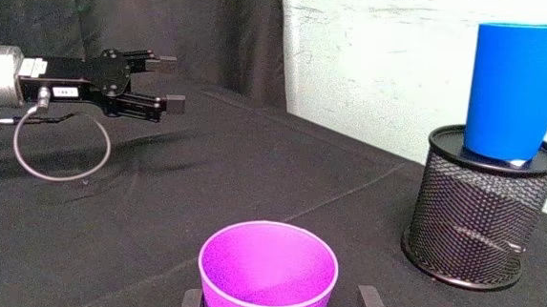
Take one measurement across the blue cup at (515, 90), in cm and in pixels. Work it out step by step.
Real size ≈ 8.4 cm
Edges: (506, 160), (524, 23)
Size in pixels = √((524 - 506)² + (160 - 23)²) = 138 px
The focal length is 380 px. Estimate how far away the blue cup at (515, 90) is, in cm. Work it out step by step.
Distance from the camera = focal length · real size / size in pixels = 380 · 8.4 / 138 = 23.1 cm
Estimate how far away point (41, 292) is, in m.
0.26
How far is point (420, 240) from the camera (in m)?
0.29
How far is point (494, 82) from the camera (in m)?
0.23
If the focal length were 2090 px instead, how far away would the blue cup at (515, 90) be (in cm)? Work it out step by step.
Distance from the camera = focal length · real size / size in pixels = 2090 · 8.4 / 138 = 127.2 cm
